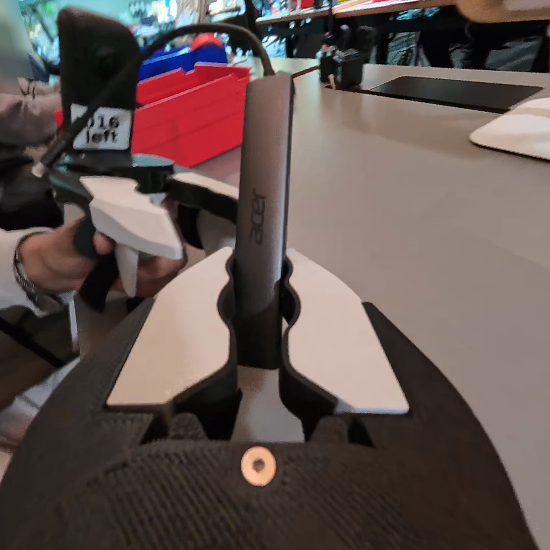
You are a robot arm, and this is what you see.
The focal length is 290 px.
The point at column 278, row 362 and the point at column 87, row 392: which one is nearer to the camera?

the point at column 87, row 392

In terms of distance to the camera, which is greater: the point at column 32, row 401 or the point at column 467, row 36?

the point at column 467, row 36

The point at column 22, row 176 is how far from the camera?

830 millimeters

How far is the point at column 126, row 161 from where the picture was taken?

197 millimeters

